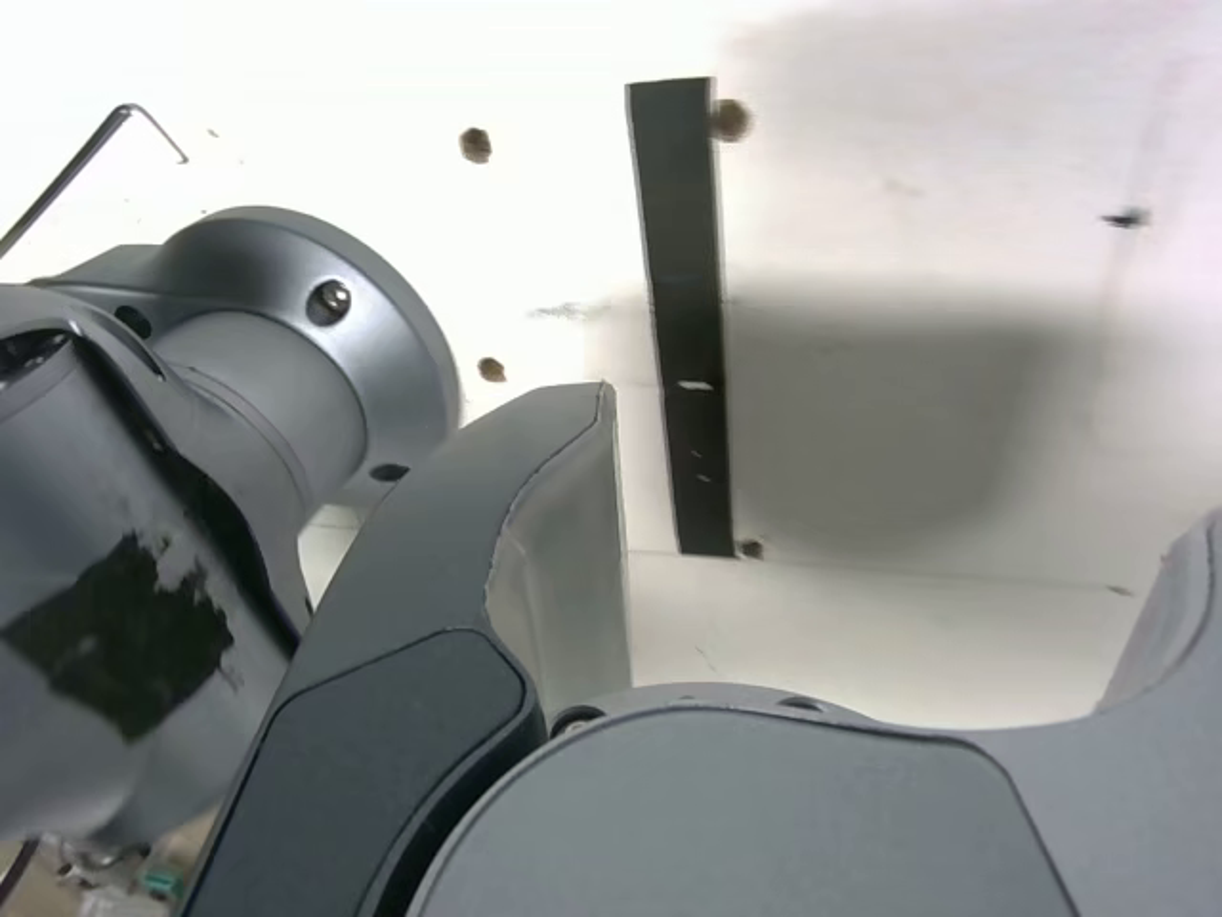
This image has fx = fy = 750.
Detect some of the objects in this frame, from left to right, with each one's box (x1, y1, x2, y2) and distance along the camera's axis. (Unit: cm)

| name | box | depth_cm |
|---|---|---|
| metal hex key | [0, 103, 189, 258] | 20.7 |
| black strip | [628, 78, 735, 556] | 17.5 |

